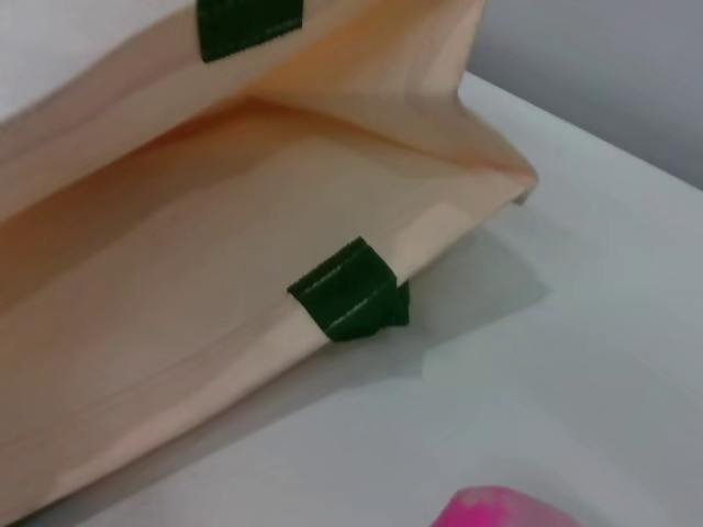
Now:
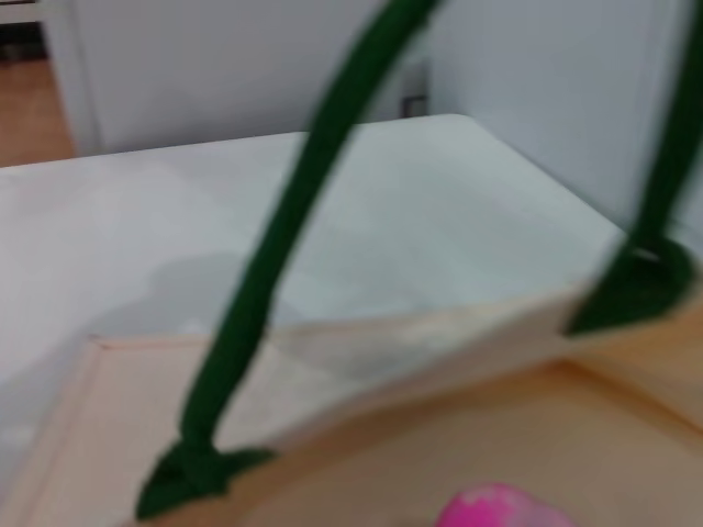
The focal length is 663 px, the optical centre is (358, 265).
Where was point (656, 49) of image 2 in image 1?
out of view
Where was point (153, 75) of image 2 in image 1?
out of view
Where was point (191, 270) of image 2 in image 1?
out of view
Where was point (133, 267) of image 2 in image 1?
out of view
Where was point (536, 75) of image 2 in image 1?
out of view
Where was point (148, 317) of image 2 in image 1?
out of view
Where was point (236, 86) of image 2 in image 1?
out of view
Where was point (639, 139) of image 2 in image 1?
out of view
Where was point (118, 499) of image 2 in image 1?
out of view
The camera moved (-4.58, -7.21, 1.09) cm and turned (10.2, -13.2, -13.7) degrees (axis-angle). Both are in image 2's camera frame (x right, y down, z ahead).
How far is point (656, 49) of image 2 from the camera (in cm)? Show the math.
In image 1: out of view, so can't triangulate
Depth ≈ 50.6 cm
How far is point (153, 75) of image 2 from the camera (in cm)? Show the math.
In image 1: out of view, so can't triangulate
Depth ≈ 76.2 cm
